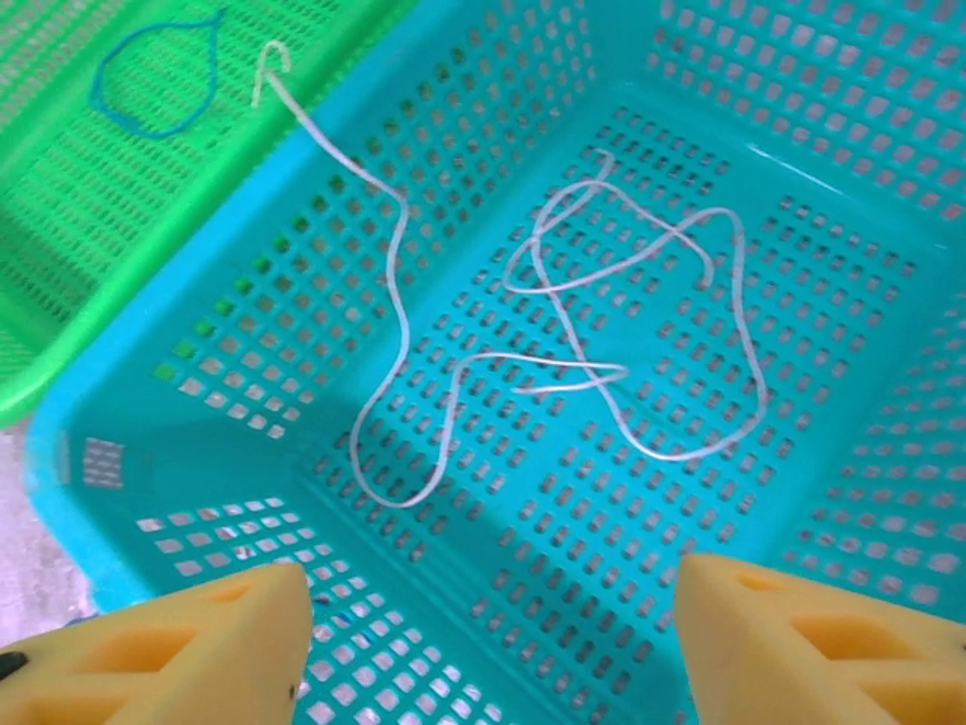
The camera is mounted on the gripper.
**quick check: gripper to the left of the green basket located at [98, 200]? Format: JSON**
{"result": false}

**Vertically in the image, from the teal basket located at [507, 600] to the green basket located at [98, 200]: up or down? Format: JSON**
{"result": "up"}

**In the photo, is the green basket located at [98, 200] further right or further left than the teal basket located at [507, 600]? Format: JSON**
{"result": "left"}

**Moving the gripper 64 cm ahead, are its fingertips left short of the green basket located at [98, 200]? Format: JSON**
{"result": false}

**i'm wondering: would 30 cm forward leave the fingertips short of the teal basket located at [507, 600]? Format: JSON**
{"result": false}

